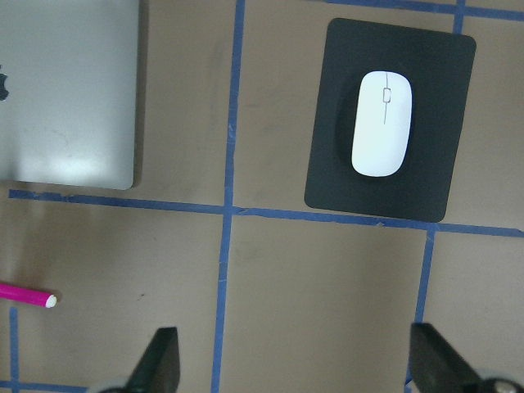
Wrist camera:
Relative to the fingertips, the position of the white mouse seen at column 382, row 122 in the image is higher.
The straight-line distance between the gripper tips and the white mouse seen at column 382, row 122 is 0.299 m.
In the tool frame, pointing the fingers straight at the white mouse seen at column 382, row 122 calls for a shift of 0.113 m to the right and 0.108 m up.
